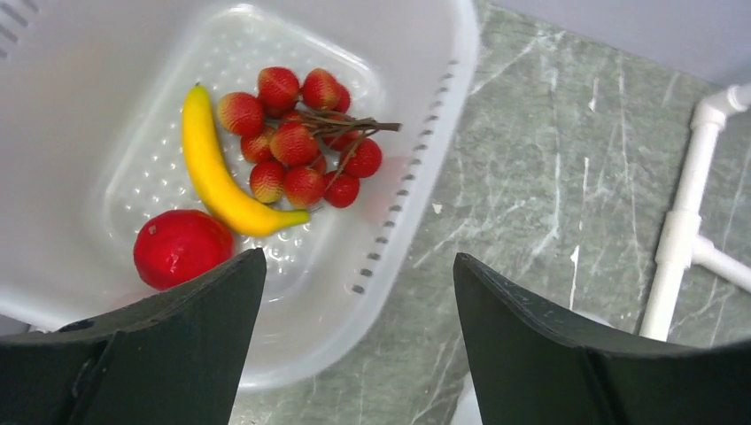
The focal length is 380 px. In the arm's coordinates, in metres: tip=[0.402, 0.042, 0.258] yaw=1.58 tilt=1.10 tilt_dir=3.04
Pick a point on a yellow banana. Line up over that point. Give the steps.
Yellow banana: pixel (249, 216)
Going straight down, the gripper lands at: (318, 279)
Gap right in the image ≈ -0.065 m
Gap up in the image ≈ 0.054 m
Image right, in the arm's axes = (cos(yaw), sin(yaw)) = (cos(1.58), sin(1.58)) = (-0.009, 1.000)
Image up, in the arm's axes = (-sin(yaw), cos(yaw)) = (-1.000, -0.009)
Move = gap right · image right + gap up · image up = -0.065 · (-0.009, 1.000) + 0.054 · (-1.000, -0.009) = (-0.053, -0.065) m
Target = tip + move = (0.402, 0.042) + (-0.053, -0.065) = (0.349, -0.023) m
Length of the move = √((-0.053)² + (-0.065)²) = 0.084 m
Already lined up (within 0.02 m)? 0.084 ≥ 0.02, so no
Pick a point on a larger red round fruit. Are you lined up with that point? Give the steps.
Larger red round fruit: pixel (183, 245)
Going straight down, the gripper lands at: (318, 279)
Gap right in the image ≈ -0.107 m
Gap up in the image ≈ 0.021 m
Image right, in the arm's axes = (cos(yaw), sin(yaw)) = (cos(1.58), sin(1.58)) = (-0.009, 1.000)
Image up, in the arm's axes = (-sin(yaw), cos(yaw)) = (-1.000, -0.009)
Move = gap right · image right + gap up · image up = -0.107 · (-0.009, 1.000) + 0.021 · (-1.000, -0.009) = (-0.020, -0.107) m
Target = tip + move = (0.402, 0.042) + (-0.020, -0.107) = (0.382, -0.065) m
Length of the move = √((-0.020)² + (-0.107)²) = 0.109 m
Lined up (within 0.02 m)? 0.109 ≥ 0.02, so no
